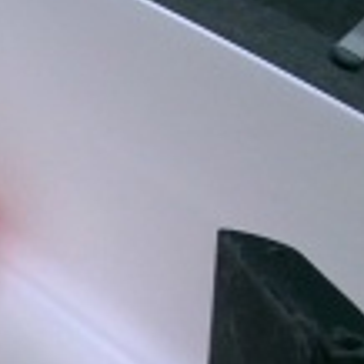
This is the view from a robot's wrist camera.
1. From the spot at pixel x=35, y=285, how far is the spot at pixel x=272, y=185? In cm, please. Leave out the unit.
12.6
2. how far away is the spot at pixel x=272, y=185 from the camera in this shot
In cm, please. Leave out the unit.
22.8
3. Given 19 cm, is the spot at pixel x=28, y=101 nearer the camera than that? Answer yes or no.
no
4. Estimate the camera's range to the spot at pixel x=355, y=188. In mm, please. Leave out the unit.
214
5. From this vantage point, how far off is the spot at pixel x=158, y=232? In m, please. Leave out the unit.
0.263
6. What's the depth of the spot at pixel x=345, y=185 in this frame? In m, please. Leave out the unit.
0.216
